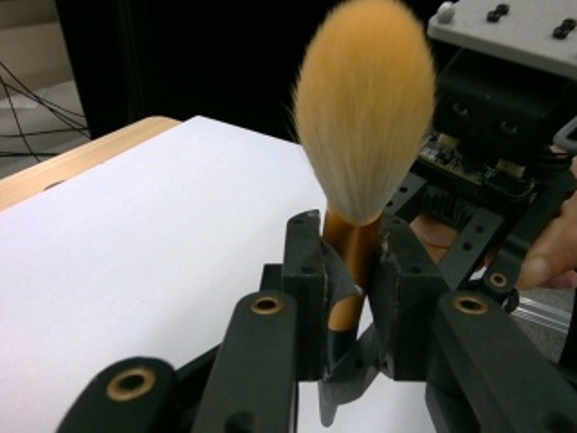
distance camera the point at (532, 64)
0.117 m
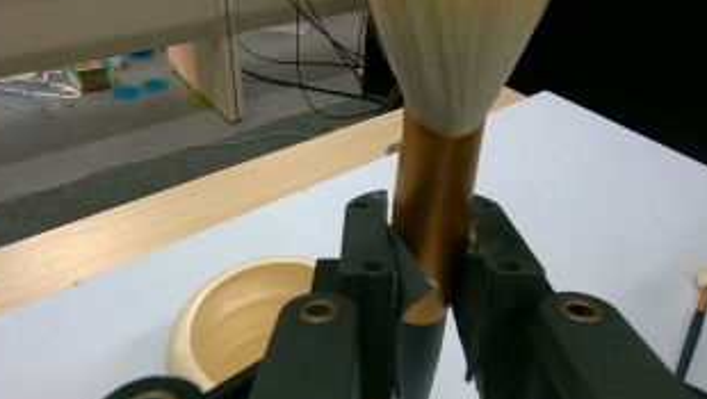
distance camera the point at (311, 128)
1.855 m
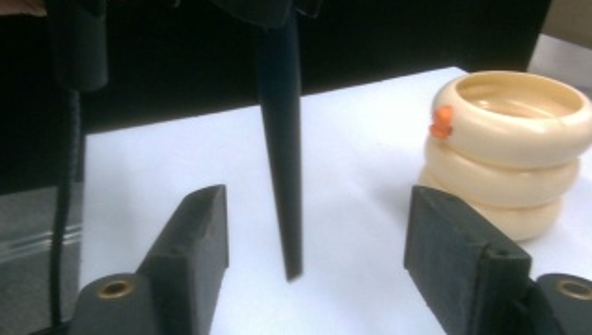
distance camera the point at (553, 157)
0.251 m
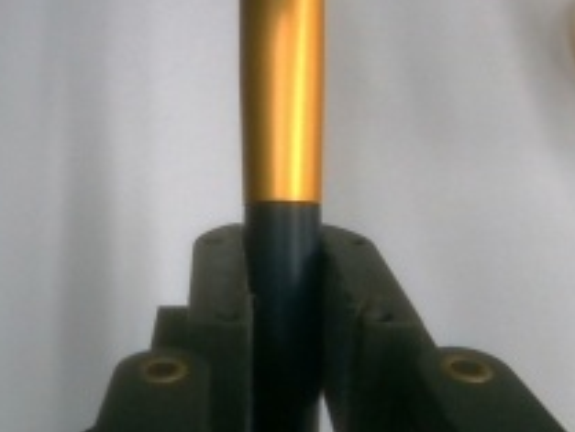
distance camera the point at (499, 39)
0.263 m
